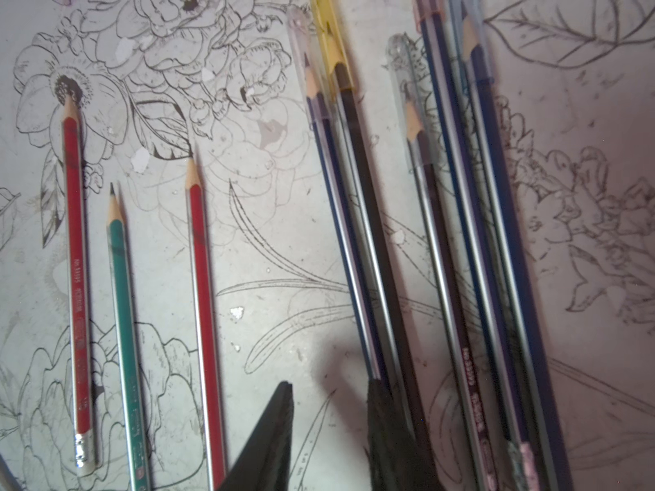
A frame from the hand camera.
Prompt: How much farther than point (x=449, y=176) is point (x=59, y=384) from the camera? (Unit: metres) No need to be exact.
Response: 0.05 m

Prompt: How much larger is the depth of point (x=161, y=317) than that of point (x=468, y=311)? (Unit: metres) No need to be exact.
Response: 0.03 m

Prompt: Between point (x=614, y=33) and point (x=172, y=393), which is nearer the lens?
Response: Point (x=614, y=33)

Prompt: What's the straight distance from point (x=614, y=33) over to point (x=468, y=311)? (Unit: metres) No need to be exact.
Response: 0.10 m

